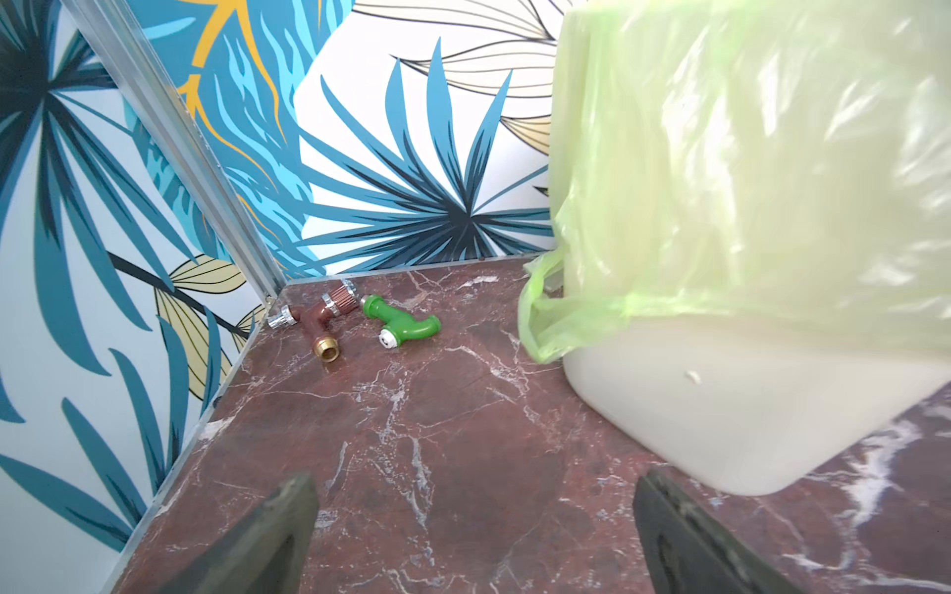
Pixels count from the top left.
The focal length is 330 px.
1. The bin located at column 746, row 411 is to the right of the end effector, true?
Yes.
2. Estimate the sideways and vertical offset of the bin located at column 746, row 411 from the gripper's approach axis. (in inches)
Right 5.8 in, down 1.8 in.
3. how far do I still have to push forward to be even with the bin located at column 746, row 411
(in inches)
~2.8 in.
